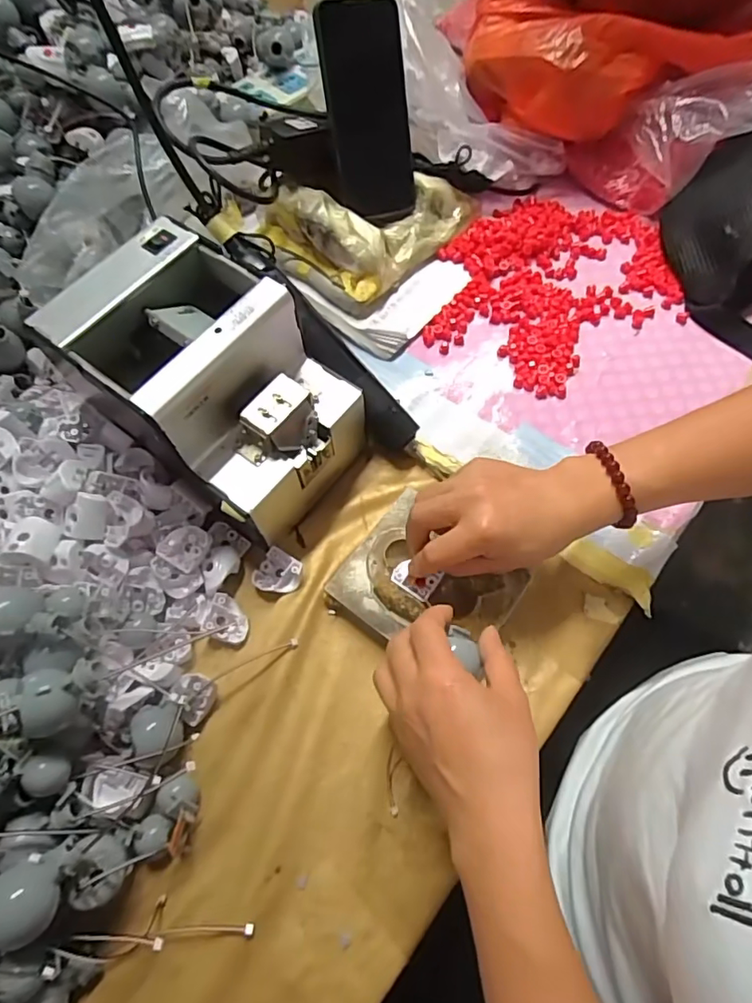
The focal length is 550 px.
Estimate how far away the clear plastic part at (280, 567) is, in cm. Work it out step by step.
Edge pixels: (286, 552), (261, 592)
Real span ≈ 3.6 cm
Apparent span = √((286 - 261)² + (592 - 552)²) = 47 px
Distance = focal length × real span / apparent span = 550 × 3.6 / 47 = 42.1 cm
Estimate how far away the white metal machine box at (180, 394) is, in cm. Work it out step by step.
Edge pixels: (93, 268), (336, 481)
Real span ≈ 24.1 cm
Apparent span = √((336 - 93)² + (481 - 268)²) = 323 px
Distance = focal length × real span / apparent span = 550 × 24.1 / 323 = 41.0 cm
